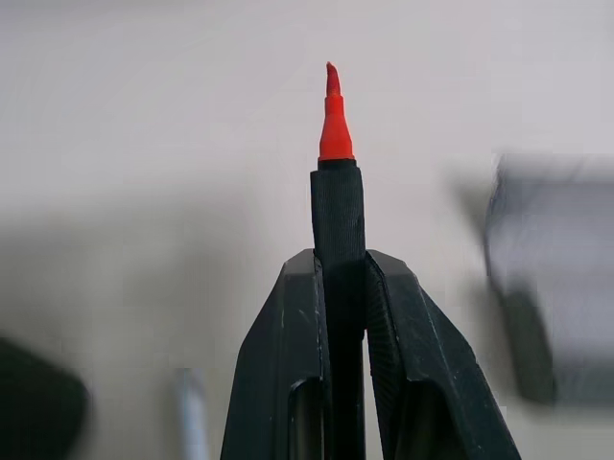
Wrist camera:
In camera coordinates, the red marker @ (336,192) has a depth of 94 millimeters.
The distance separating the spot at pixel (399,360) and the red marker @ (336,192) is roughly 46 millimeters.
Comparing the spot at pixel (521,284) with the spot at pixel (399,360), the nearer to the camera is the spot at pixel (399,360).
